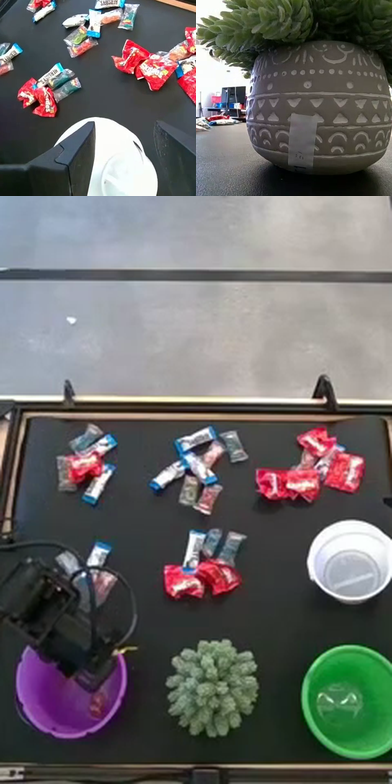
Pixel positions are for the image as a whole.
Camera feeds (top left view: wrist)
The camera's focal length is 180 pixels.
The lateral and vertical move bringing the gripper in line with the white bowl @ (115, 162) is 0.2 centimetres to the left and 17.2 centimetres down.
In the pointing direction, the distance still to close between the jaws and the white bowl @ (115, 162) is 16.7 centimetres.
